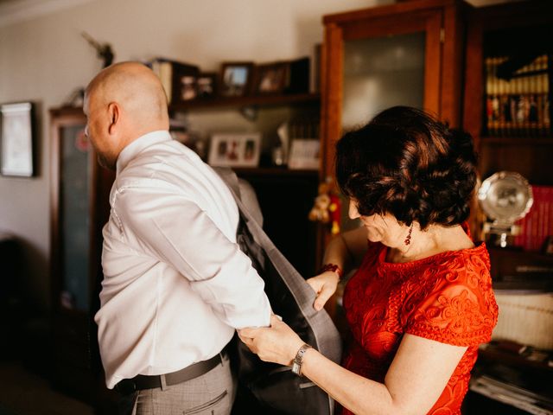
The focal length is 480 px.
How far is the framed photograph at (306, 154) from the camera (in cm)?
270.3
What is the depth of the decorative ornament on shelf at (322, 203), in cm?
235.4
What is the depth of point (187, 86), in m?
3.275
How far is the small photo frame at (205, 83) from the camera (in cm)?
324.0
